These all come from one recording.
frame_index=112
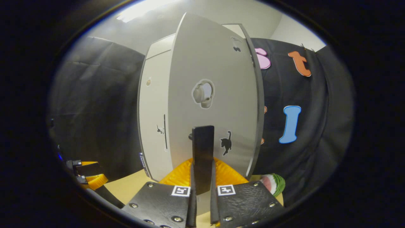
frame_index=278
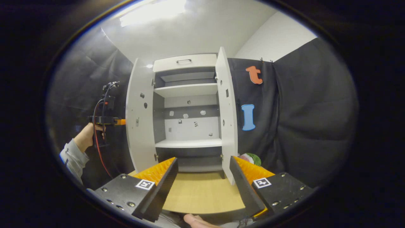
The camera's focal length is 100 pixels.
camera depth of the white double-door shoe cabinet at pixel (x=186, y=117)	88.6 centimetres
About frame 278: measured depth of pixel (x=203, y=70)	70.4 centimetres
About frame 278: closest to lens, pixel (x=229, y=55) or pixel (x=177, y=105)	pixel (x=177, y=105)
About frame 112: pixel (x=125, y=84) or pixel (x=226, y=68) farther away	pixel (x=125, y=84)
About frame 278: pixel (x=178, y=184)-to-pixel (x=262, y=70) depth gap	40.3 centimetres
